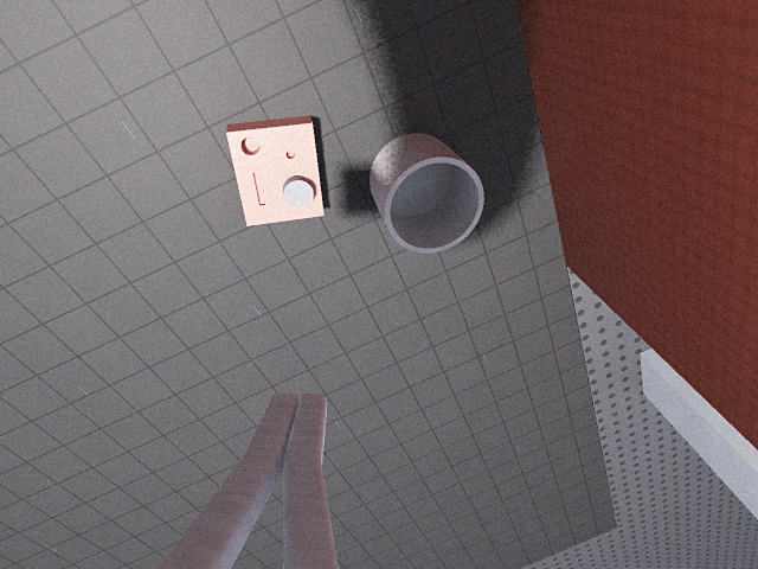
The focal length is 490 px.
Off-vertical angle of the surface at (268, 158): 90°
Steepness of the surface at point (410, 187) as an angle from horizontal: 0°
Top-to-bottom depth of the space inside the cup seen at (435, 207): 2.4 inches
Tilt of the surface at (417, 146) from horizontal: 89°
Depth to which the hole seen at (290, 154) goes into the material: 0.2 inches
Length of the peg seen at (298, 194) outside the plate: 0.4 inches
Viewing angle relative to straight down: 35°
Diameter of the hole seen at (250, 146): 0.5 inches
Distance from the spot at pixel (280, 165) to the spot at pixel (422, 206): 5.2 inches
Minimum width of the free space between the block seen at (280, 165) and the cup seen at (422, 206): 1.7 inches
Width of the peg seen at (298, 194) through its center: 0.9 inches
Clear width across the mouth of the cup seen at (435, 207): 2.8 inches
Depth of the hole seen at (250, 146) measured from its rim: 0.4 inches
